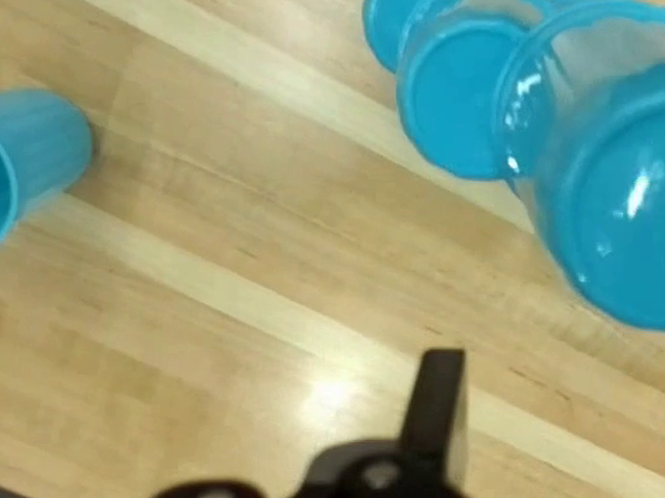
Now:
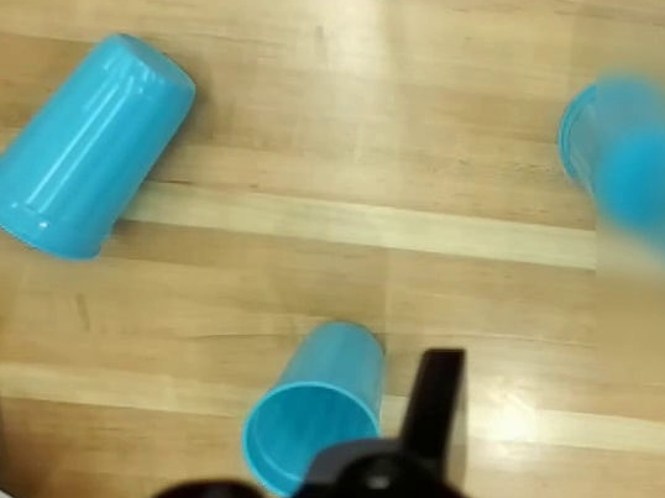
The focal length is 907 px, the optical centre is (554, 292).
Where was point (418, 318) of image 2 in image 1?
[148, 126]
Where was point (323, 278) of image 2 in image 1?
[51, 35]
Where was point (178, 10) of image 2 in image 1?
out of view
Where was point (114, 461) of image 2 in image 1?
out of view
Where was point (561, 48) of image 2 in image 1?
out of view
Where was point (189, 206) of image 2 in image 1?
out of view
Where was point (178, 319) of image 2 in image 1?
out of view
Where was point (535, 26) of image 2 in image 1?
out of view
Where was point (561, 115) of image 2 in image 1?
out of view
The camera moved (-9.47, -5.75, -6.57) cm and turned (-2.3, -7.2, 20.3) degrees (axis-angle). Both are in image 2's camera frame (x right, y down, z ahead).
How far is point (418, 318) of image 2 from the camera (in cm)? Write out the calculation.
Same point in image 1: (148, 126)
Lens distortion: small
With the camera's turn undone = (148, 126) rotated by (2.3, 7.2, -20.3) degrees = (238, 224)
Shift in x = 238 - 418 = -180 px
Pixels from centre = 238 - 554 = -316 px
Depth = (focal length * move right - pixels from centre * move ahead) / shift = (907 * (-9.47) - (-316) * (-6.57)) / (-180) = (-8589.29 - 2076.12) / (-180) = -10665.41 / (-180) = 59.3 cm
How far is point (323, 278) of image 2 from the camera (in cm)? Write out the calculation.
Same point in image 1: (51, 35)
Lens distortion: small
With the camera's turn undone = (51, 35) rotated by (2.3, 7.2, -20.3) degrees = (126, 175)
Shift in x = 126 - 323 = -197 px
Pixels from centre = 126 - 554 = -428 px
Depth = (focal length * move right - pixels from centre * move ahead) / shift = (907 * (-9.47) - (-428) * (-6.57)) / (-197) = (-8589.29 - 2811.96) / (-197) = -11401.25 / (-197) = 57.9 cm
